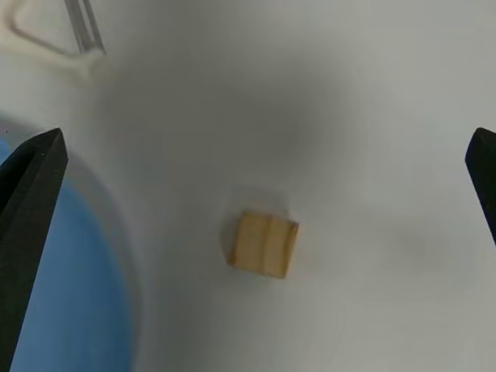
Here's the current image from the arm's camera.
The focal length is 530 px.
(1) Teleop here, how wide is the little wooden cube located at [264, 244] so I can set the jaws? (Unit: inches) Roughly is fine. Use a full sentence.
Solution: Measured across, the little wooden cube located at [264, 244] comes to 1 in.
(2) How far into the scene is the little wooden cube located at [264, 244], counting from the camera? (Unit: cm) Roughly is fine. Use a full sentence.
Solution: The little wooden cube located at [264, 244] appears at a camera distance of 23 cm.
